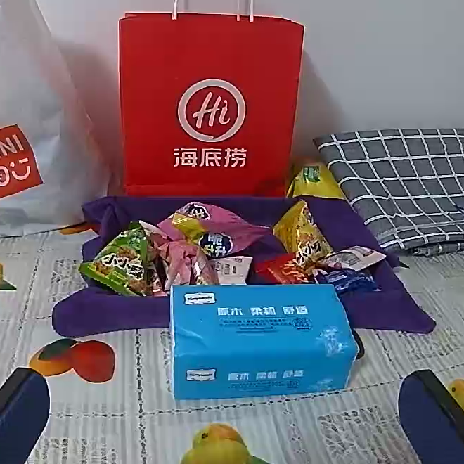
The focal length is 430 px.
### To protect a centred gripper from the purple towel @ column 92, row 309, on which side should a bumper pad go, right or left?
A. left
B. right
A

### Suppose a toy car drives from the grey checked cloth @ column 428, row 192 straight to the photo's left side. Does it have to cross the middle of the photo?
A. no
B. yes
B

